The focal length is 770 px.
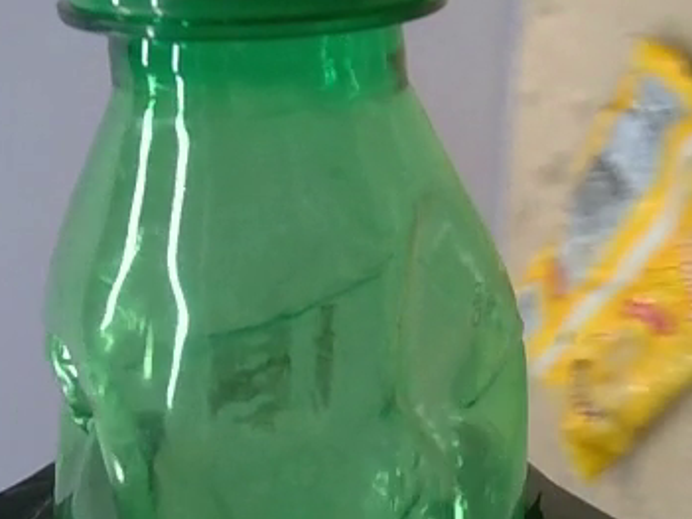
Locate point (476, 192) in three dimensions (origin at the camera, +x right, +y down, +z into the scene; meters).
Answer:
(0.109, -0.056, 0.653)

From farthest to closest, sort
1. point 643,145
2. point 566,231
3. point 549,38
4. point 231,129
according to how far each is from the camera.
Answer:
point 549,38
point 566,231
point 643,145
point 231,129

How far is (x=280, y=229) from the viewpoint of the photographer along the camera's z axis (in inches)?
2.56

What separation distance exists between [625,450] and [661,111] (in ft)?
0.71

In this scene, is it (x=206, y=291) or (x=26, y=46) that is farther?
(x=26, y=46)

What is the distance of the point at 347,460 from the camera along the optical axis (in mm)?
66

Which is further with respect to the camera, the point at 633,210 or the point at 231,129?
the point at 633,210

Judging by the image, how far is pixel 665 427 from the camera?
1.513 ft

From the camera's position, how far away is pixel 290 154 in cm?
6.5

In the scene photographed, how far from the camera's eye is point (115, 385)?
2.64 inches

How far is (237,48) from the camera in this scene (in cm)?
6.2

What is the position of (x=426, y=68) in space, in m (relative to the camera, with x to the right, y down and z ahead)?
(0.063, -0.150, 0.613)

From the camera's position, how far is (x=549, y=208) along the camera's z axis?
585 millimetres

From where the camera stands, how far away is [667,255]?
0.43 m
